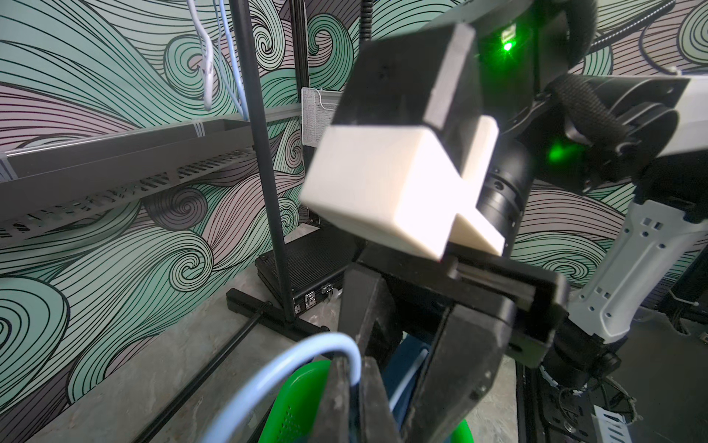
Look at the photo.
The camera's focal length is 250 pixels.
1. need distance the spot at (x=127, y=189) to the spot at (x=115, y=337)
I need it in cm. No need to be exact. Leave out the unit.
36
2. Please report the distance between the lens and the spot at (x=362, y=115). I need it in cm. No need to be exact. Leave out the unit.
7
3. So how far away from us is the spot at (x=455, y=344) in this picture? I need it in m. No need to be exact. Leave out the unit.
0.10
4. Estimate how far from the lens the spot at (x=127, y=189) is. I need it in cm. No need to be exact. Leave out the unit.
35
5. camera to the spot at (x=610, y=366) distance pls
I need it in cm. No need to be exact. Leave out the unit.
38
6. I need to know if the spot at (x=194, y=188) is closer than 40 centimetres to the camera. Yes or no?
no
